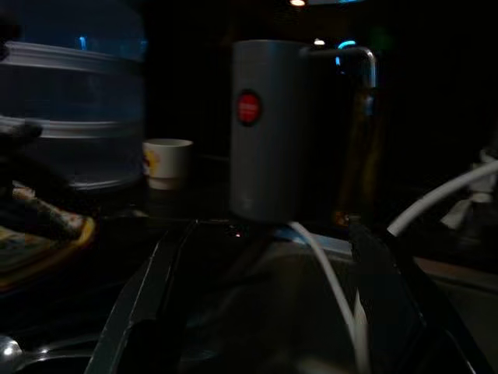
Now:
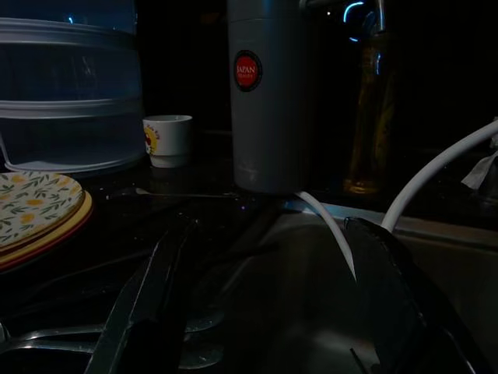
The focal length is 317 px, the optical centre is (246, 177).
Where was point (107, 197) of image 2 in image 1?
[106, 217]
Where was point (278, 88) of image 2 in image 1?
[276, 125]
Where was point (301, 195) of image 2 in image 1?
[292, 225]
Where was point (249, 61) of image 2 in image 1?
[251, 99]
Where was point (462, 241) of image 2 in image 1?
[440, 277]
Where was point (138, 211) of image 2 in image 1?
[137, 234]
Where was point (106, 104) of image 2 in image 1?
[109, 127]
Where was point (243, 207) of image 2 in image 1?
[238, 235]
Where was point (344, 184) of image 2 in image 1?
[332, 216]
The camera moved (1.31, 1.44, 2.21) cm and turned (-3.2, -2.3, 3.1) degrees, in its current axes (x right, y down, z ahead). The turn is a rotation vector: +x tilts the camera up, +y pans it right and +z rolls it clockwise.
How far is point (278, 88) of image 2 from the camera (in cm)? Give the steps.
Same point in image 1: (276, 125)
Lens distortion: small
Without the rotation = (276, 125) rotated by (3.2, 2.3, -3.1) degrees = (286, 104)
Disparity in y = 104 - 88 = 16 px
Pixels from centre = 104 - 177 = -73 px
Depth = (focal length × move down - pixels from centre × move ahead) / disparity = (317 × 1.44 - (-73) × 2.21) / 16 = (456.48 - (-161.33)) / 16 = 617.81 / 16 = 38.6 cm
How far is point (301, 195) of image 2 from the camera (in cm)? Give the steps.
Same point in image 1: (292, 225)
Lens distortion: small
Without the rotation = (292, 225) rotated by (3.2, 2.3, -3.1) degrees = (307, 204)
Disparity in y = 204 - 195 = 9 px, too small to triangulate
Depth ≈ 43.7 cm
